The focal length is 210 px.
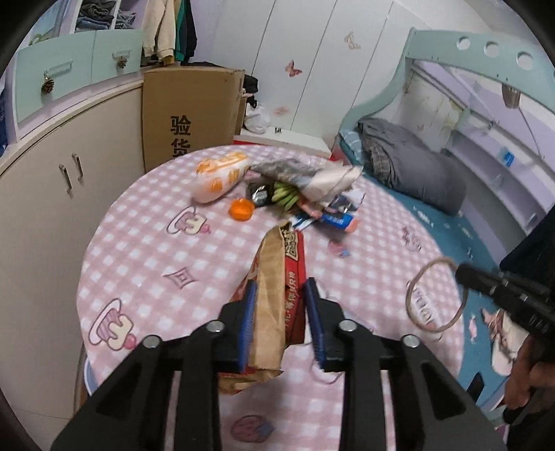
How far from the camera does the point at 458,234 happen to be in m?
1.082

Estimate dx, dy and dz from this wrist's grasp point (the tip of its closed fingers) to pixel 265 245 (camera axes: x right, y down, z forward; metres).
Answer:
(-0.009, -0.026, 0.015)

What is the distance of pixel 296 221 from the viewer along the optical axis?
286 mm

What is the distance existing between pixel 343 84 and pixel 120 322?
5.766 feet

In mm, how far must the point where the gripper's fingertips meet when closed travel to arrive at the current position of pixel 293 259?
21

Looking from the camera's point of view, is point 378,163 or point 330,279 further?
point 378,163

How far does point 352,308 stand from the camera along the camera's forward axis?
0.702 feet

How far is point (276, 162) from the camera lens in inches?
12.72

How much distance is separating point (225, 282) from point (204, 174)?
13.0cm

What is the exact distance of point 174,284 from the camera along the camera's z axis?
7.29 inches

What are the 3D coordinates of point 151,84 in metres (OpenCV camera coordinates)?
(-0.565, -0.655, 0.648)

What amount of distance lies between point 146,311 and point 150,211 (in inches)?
5.37

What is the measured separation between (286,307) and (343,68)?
1704mm

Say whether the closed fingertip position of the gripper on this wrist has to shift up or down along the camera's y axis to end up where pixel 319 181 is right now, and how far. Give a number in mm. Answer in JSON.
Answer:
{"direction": "up", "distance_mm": 97}

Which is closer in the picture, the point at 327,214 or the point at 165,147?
the point at 327,214

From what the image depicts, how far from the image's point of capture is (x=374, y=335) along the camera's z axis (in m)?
0.070

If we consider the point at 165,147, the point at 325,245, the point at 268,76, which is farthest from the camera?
the point at 268,76

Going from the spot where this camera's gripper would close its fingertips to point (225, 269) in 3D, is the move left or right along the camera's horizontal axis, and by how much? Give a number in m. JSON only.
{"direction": "left", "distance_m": 0.055}

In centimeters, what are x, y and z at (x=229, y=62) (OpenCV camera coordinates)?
(-35.5, -119.2, 112.6)

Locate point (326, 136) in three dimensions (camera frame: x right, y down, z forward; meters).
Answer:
(0.383, -0.778, 1.598)

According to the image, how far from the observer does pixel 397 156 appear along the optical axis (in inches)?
42.06

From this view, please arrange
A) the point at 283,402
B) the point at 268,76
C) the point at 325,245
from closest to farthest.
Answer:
the point at 283,402
the point at 325,245
the point at 268,76

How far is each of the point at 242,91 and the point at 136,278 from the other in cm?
126.9

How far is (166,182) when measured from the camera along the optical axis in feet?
0.943

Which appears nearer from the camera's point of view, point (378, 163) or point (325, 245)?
point (325, 245)

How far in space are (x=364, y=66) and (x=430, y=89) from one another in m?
0.656

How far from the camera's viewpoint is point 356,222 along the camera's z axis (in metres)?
0.286
